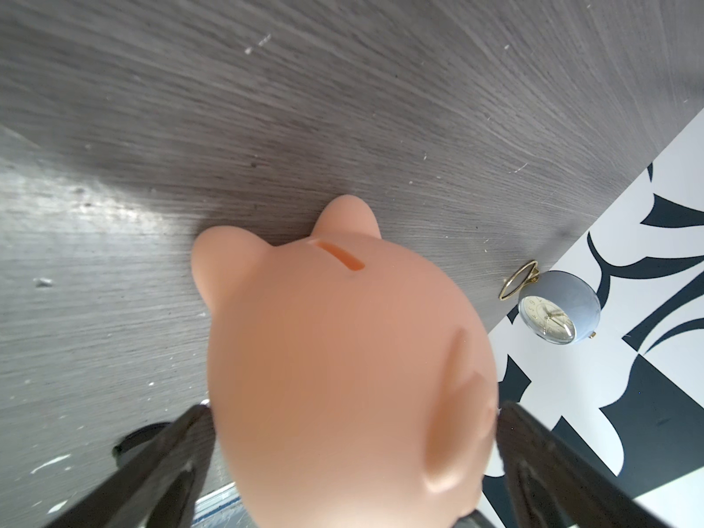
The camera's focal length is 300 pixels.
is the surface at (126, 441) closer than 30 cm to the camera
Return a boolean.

true

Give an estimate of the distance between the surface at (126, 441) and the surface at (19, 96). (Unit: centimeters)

Around 18.5 cm.

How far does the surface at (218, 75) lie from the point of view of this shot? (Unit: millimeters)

Around 85 mm.

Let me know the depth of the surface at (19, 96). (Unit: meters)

The camera is 0.067 m from the surface at (19, 96).

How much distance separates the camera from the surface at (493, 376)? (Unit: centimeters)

Around 9.4 cm.

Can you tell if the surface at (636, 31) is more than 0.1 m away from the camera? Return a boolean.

true

